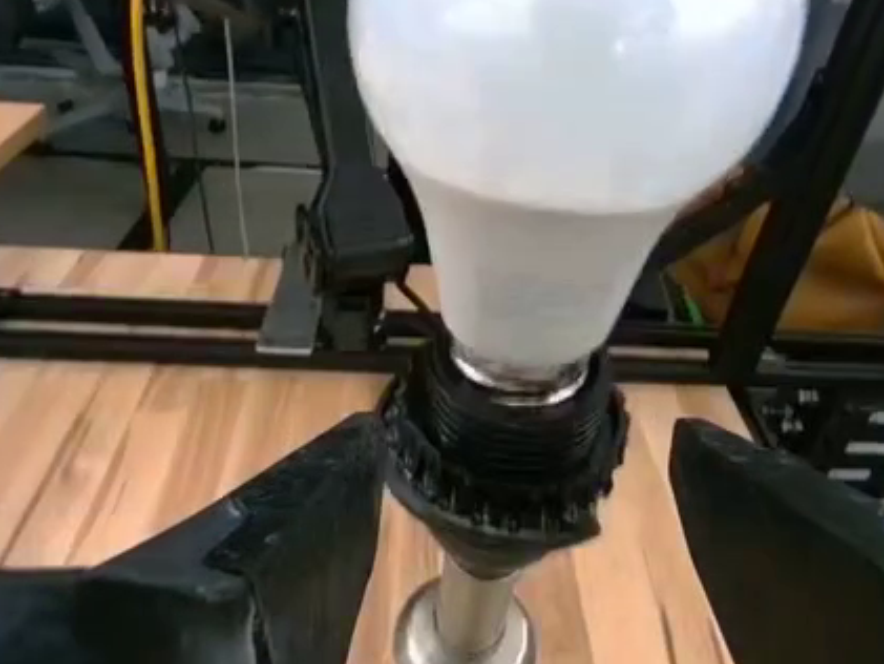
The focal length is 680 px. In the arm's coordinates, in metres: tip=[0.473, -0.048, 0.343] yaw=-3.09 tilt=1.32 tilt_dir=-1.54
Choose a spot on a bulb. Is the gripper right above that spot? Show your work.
Bulb: pixel (578, 135)
Spot straight below the gripper: (510, 446)
Error right in the image: about 0.001 m
Error up in the image: about -0.005 m, ignoring height (the point only appears above the landing spot because of the viewpoint)
Image right, in the arm's axes = (cos(yaw), sin(yaw)) = (cos(-3.09), sin(-3.09)) = (-0.999, -0.052)
Image up, in the arm's axes = (-sin(yaw), cos(yaw)) = (0.052, -0.999)
Move = error right * image right + error up * image up = 0.001 * (-0.999, -0.052) + (-0.005) * (0.052, -0.999) = (-0.001, 0.005) m
Target = tip + move = (0.473, -0.048) + (-0.001, 0.005) = (0.472, -0.043) m
Distance to move = sqrt((-0.001)^2 + 0.005^2) = 0.005 m
Lined up (within 0.02 m)? 0.005 < 0.02, so yes
